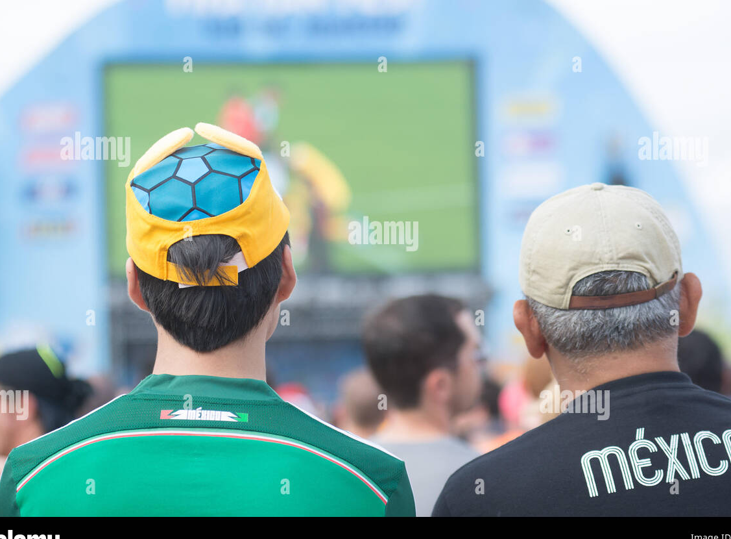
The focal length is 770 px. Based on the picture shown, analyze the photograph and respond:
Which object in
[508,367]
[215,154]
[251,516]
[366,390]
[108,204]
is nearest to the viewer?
[251,516]

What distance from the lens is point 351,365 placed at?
12.8m

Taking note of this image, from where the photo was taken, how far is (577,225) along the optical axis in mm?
1571

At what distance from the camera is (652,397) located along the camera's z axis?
55.3 inches

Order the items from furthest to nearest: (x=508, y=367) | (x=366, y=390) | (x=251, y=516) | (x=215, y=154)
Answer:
(x=508, y=367), (x=366, y=390), (x=215, y=154), (x=251, y=516)

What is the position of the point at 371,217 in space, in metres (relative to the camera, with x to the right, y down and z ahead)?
(0.11, -0.88, 12.89)

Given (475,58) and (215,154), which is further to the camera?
(475,58)

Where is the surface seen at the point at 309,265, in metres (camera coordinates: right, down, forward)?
(-0.93, -0.06, 12.77)

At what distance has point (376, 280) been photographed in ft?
41.8

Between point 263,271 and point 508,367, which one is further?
point 508,367

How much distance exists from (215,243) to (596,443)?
0.77 m

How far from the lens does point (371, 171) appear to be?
514 inches

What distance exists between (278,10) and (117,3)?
2757mm

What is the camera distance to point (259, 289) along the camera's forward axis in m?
1.44

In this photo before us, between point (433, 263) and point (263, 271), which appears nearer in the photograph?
point (263, 271)

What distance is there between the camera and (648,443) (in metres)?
1.35

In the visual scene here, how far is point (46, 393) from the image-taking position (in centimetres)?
274

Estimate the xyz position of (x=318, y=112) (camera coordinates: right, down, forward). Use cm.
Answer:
(-81, -269, 1320)

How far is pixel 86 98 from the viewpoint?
13110 millimetres

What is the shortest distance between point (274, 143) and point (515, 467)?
1234 centimetres

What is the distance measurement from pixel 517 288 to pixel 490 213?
1.42 metres

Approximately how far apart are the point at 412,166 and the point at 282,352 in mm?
3813

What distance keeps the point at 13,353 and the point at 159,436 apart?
5.80 feet
